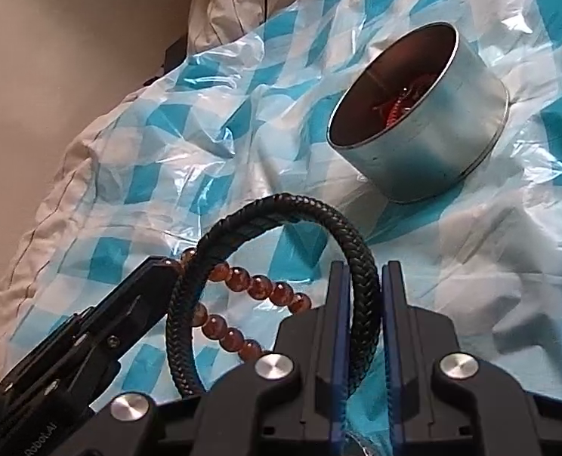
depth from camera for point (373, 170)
246 millimetres.

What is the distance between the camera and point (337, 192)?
306 millimetres.

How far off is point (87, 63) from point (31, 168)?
263 millimetres.

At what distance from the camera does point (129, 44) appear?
959 millimetres.

